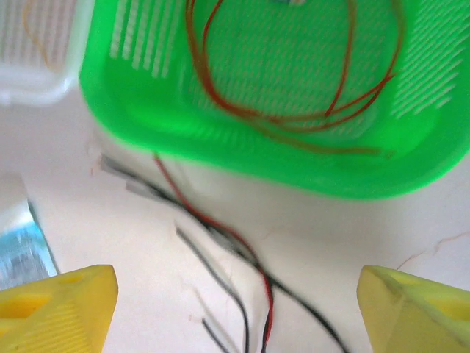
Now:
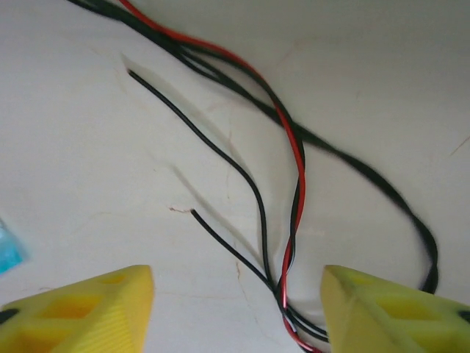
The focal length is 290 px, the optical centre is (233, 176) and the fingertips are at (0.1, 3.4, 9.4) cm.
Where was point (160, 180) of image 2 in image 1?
[185, 296]
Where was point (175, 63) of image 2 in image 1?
[204, 230]
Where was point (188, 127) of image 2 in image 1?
[207, 267]
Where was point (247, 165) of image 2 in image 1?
[240, 295]
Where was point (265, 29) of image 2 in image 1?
[254, 221]
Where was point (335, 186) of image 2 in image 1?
[292, 317]
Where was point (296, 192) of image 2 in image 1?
[268, 318]
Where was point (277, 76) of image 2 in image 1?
[260, 247]
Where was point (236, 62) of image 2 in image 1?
[236, 236]
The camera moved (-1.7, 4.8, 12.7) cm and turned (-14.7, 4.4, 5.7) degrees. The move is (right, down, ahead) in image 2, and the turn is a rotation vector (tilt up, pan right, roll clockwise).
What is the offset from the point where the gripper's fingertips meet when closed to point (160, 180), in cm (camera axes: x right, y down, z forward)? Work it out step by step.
Match in image 1: (185, 296)
Lens distortion: small
Corrected for the turn = (185, 296) rotated by (14.7, -4.4, -5.7) degrees = (174, 222)
Shift in y = 222 - 180 = 42 px
Pixels from centre = 222 - 176 = 46 px
Depth = (focal length * move down - pixels from centre * move ahead) / shift = (290 * 4.8 - 46 * 12.7) / 42 = (1392 - 584.2) / 42 = 807.8 / 42 = 19.2 cm
Right of the camera = (x - centre x) * depth / focal length = (160 - 233) * 19.2 / 290 = -4.8 cm
Down from the camera = (y - centre y) * depth / focal length = (180 - 176) * 19.2 / 290 = 0.3 cm
From the fingertips = (right, down, depth) - fingertips = (-4.8, 0.3, 19.2) - (0.1, 3.4, 9.4) = (-4.9, -3.1, 9.8) cm
Between the fingers? no
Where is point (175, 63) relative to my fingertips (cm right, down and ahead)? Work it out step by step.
Match in image 1: (204, 230)
Lens distortion: small
Corrected for the turn = (204, 230) rotated by (14.7, -4.4, -5.7) degrees = (184, 159)
Shift in y = 159 - 63 = 96 px
Pixels from centre = 159 - 176 = -17 px
Depth = (focal length * move down - pixels from centre * move ahead) / shift = (290 * 4.8 - (-17) * 12.7) / 96 = (1392 - (-215.9)) / 96 = 1607.9 / 96 = 16.7 cm
Right of the camera = (x - centre x) * depth / focal length = (175 - 233) * 16.7 / 290 = -3.3 cm
Down from the camera = (y - centre y) * depth / focal length = (63 - 176) * 16.7 / 290 = -6.5 cm
From the fingertips = (right, down, depth) - fingertips = (-3.3, -6.5, 16.7) - (0.1, 3.4, 9.4) = (-3.4, -9.9, 7.3) cm
Between the fingers? no
